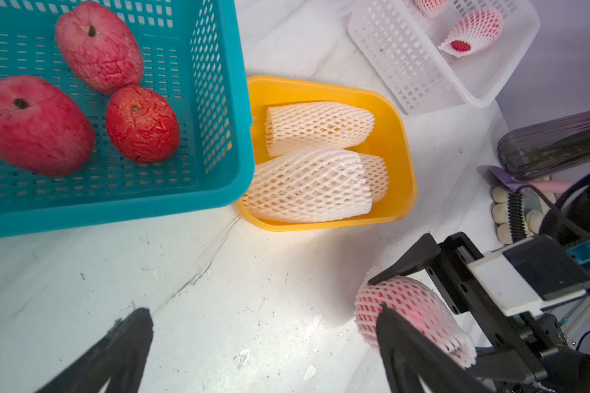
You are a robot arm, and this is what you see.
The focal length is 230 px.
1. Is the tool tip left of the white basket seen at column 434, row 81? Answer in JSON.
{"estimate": true}
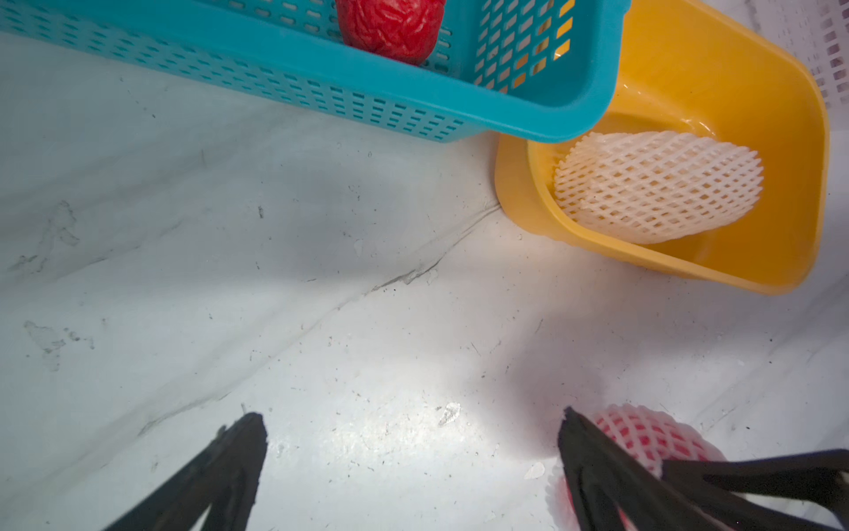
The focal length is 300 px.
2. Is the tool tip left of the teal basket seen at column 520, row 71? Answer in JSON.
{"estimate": true}
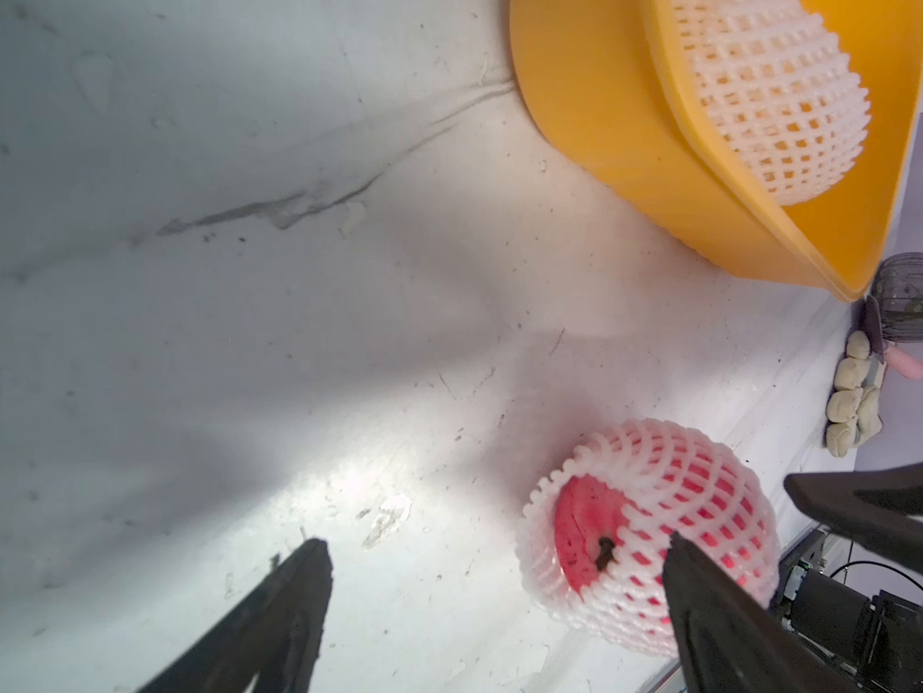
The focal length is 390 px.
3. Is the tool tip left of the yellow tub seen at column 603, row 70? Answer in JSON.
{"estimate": true}
